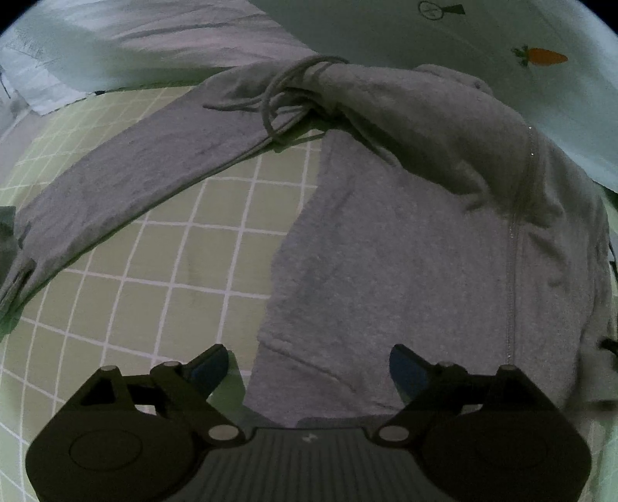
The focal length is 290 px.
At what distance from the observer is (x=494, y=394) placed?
7.0 centimetres

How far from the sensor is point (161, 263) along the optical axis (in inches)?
7.42

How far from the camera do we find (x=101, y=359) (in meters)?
0.153

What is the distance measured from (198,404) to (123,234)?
186mm

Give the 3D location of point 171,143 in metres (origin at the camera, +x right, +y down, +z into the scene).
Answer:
(-0.139, -0.131, 0.239)

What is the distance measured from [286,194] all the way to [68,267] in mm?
200

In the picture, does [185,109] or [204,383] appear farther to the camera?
[185,109]

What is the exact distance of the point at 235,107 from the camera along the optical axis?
0.878 ft

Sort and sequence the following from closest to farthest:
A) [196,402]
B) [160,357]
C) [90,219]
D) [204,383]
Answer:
[196,402]
[204,383]
[160,357]
[90,219]

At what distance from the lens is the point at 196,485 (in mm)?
39

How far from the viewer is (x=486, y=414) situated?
0.188 ft

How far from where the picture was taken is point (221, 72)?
0.278m

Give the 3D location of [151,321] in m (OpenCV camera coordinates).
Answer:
(-0.108, 0.032, 0.170)

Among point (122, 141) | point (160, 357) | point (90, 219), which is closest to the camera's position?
point (160, 357)

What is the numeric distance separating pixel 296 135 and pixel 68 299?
25.4cm

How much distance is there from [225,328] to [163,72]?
0.344 m

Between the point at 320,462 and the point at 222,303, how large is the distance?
14.6 centimetres

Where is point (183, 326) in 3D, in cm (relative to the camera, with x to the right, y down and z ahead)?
(-8.3, 3.4, 17.1)

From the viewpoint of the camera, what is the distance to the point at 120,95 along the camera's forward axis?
27.9 cm

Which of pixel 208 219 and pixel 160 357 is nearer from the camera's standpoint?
pixel 160 357

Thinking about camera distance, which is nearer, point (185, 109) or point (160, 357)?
point (160, 357)

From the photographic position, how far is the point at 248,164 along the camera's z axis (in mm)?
237

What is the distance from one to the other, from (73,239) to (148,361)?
0.132m
